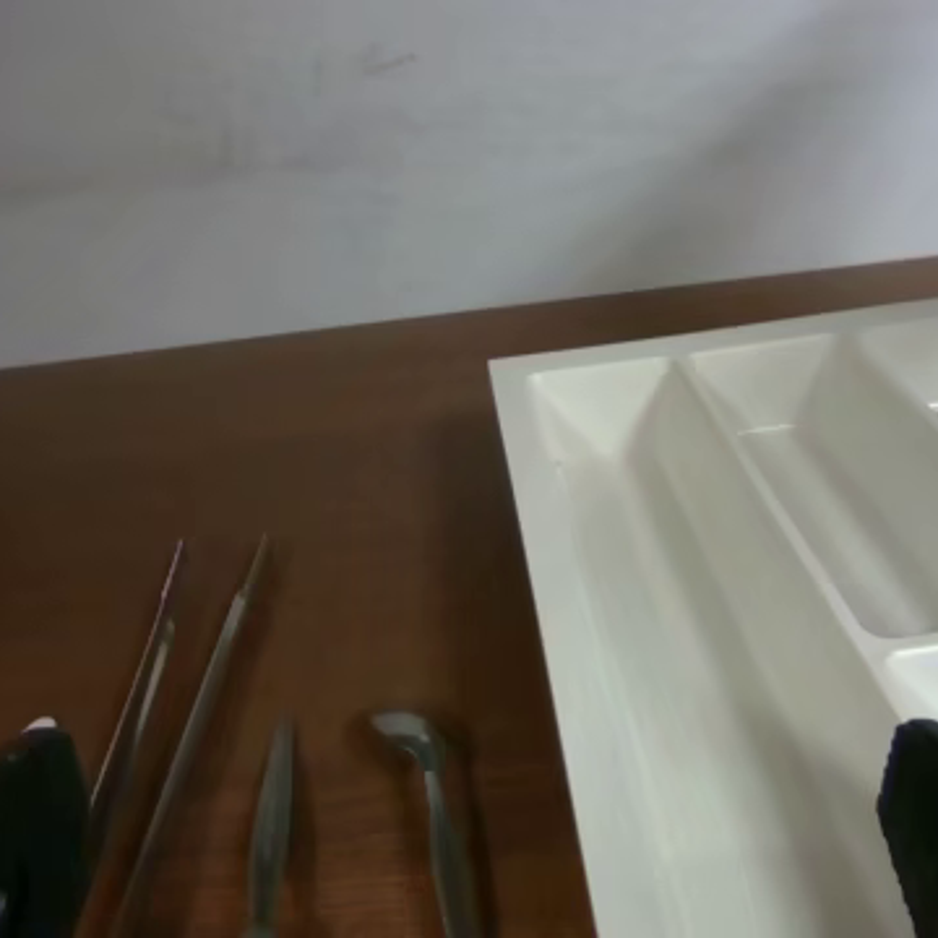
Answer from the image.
Is the gripper to the left of the tray at (814, 574) in the image?
Yes

Work out how far the tray at (814, 574) is from the camera's viewpoint. Use a full sentence.
The distance between the camera and the tray at (814, 574) comes out to 28 cm.

